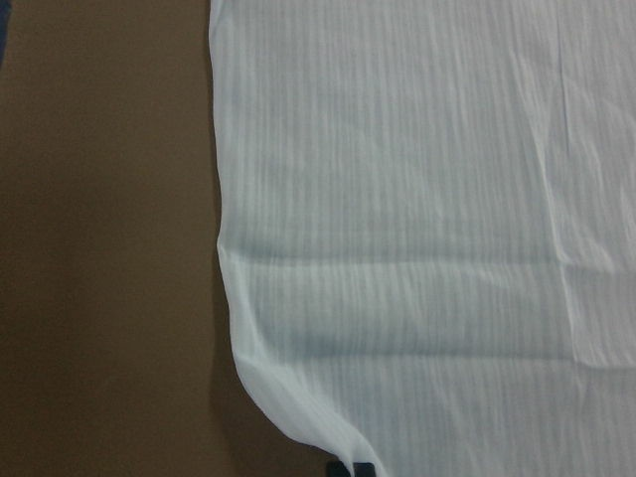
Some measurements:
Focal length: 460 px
Operator: Depth to the surface at [244, 172], please. Roughly is fine.
Robot: 21 cm
Operator: How long would a straight line from the surface at [405, 31] to the surface at [266, 178] be? Roughly is fine.
Robot: 10 cm
Operator: Compute the depth of the surface at [137, 145] in camera coordinates. Roughly is fine.
Robot: 21 cm
Operator: Where along the depth axis is the surface at [52, 234], counting from the camera? Roughly is fine.
Robot: 19 cm
Operator: From this vantage point, how far off is the surface at [136, 61]? Roughly is fine.
Robot: 22 cm
